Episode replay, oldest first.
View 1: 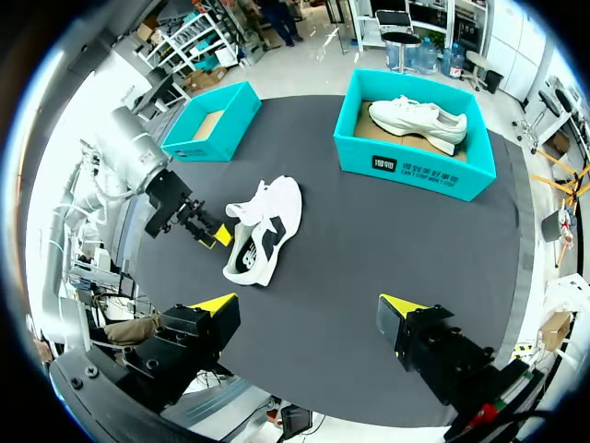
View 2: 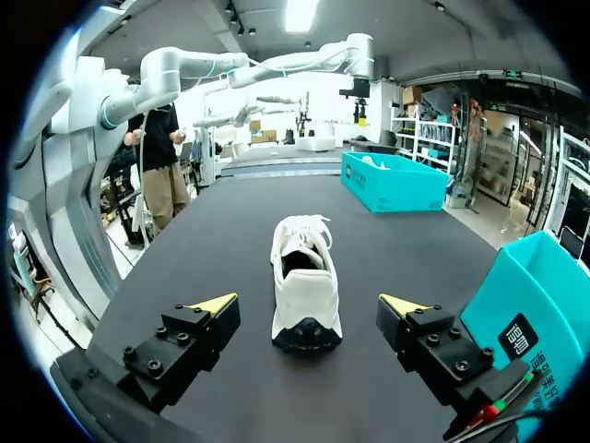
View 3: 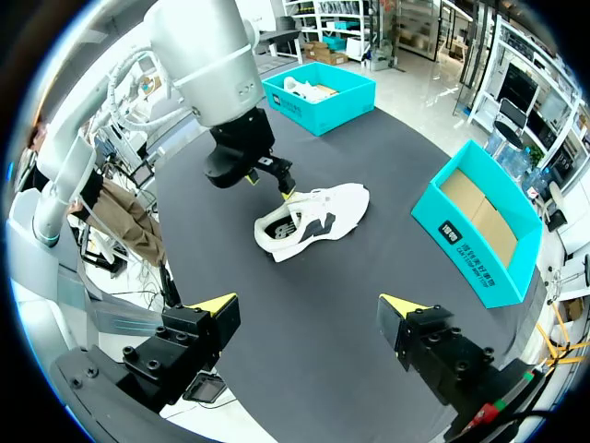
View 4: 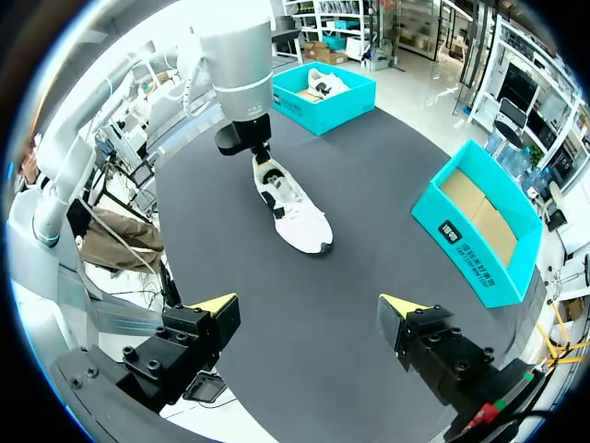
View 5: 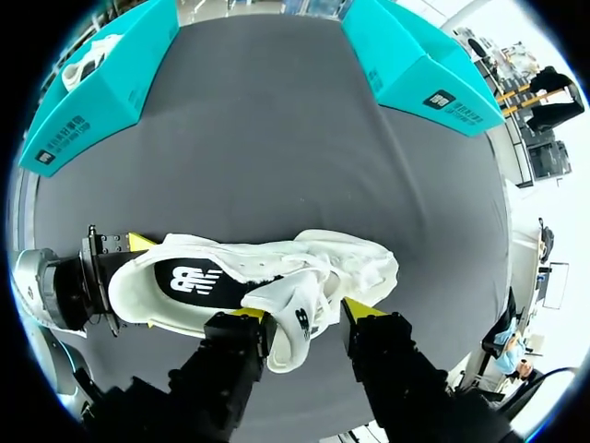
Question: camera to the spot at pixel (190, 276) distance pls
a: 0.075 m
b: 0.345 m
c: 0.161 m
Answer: c: 0.161 m

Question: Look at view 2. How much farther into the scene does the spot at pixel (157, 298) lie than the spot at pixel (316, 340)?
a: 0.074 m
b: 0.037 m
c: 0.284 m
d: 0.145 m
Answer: a: 0.074 m

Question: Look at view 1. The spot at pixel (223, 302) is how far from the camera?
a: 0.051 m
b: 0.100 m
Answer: b: 0.100 m

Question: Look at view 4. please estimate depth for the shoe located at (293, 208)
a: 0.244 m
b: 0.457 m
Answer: b: 0.457 m

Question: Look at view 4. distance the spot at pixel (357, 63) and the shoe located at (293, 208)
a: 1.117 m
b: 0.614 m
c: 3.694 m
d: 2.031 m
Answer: c: 3.694 m

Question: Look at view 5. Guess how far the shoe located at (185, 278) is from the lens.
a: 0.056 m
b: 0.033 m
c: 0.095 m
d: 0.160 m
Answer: d: 0.160 m

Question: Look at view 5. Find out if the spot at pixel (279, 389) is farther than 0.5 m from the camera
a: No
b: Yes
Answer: a: No

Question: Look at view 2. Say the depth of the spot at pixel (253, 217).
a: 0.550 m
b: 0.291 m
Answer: a: 0.550 m

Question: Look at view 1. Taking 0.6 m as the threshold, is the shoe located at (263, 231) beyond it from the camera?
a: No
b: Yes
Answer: a: No

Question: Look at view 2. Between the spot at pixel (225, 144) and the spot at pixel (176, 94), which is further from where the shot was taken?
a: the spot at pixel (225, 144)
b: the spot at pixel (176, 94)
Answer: a: the spot at pixel (225, 144)

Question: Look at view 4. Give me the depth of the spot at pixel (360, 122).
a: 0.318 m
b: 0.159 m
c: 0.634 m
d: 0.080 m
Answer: c: 0.634 m

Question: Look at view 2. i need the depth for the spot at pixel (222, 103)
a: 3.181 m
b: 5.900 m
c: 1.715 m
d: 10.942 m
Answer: c: 1.715 m

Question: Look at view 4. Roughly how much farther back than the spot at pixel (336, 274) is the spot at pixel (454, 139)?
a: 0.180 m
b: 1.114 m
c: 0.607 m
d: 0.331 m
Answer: b: 1.114 m

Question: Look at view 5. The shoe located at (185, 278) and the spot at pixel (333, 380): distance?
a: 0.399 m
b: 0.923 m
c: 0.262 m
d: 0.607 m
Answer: c: 0.262 m

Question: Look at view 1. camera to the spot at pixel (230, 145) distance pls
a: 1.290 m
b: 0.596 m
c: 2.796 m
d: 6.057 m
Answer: b: 0.596 m

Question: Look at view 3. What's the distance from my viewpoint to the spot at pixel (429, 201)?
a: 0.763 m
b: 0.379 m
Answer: b: 0.379 m

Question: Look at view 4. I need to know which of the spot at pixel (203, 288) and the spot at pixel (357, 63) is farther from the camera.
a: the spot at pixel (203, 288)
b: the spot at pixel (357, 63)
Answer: b: the spot at pixel (357, 63)

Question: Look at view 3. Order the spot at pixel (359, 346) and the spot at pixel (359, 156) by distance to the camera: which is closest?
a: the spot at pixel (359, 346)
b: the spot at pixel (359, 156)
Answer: a: the spot at pixel (359, 346)

